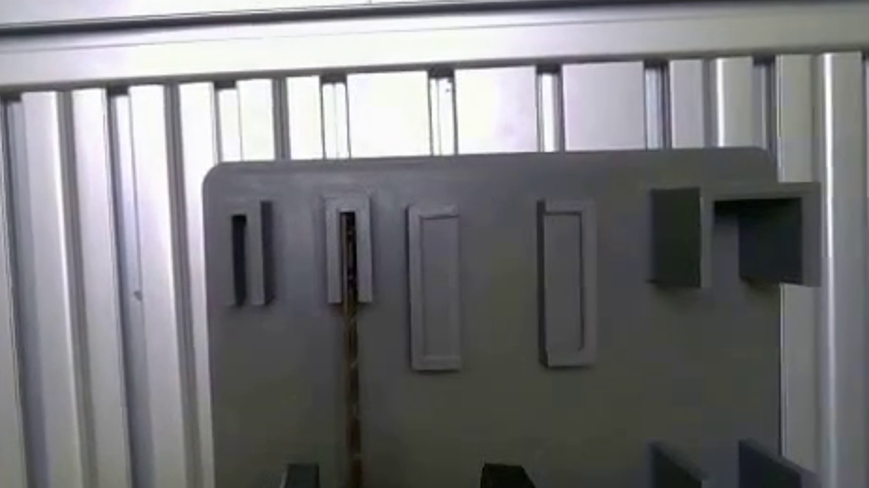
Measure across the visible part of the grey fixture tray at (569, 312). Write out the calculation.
True span ≈ 20.7 cm
Edges: (215, 426), (780, 408)
Apparent span = √((780 - 215)² + (426 - 408)²) = 565 px
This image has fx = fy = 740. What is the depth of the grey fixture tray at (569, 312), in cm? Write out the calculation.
Distance from the camera = focal length · true span / apparent span = 740 · 20.7 / 565 = 27.1 cm
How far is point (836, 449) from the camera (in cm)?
27.5
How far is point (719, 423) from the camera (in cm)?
26.9
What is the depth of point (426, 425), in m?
0.269
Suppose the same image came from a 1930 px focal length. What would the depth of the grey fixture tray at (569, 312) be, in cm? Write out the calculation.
Distance from the camera = focal length · true span / apparent span = 1930 · 20.7 / 565 = 70.7 cm
